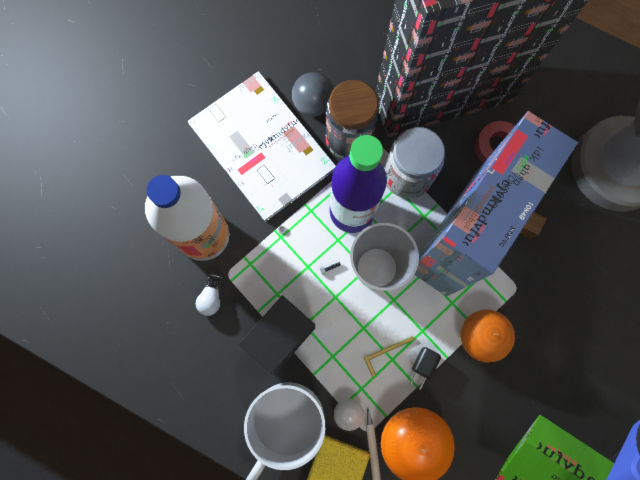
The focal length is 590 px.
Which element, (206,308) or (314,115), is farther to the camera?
(314,115)

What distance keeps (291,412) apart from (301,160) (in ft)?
1.055

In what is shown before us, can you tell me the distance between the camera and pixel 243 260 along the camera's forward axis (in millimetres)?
769

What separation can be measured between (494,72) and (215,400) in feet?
1.698

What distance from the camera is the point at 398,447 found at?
658mm

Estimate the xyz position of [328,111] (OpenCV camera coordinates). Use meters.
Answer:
(0.010, -0.152, 0.704)

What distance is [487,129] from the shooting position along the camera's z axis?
0.787 m

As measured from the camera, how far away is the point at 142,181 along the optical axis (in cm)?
79.0

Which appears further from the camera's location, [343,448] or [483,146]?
[483,146]

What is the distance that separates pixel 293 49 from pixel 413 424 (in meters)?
0.520

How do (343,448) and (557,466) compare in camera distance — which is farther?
(343,448)

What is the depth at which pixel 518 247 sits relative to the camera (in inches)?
30.52

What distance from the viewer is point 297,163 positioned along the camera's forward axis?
78.4 cm

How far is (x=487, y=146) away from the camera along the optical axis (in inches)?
30.80

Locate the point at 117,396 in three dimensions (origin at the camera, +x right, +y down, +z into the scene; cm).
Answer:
(-25.1, 19.4, 73.5)

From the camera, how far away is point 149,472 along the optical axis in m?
1.171

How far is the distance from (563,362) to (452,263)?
252 mm
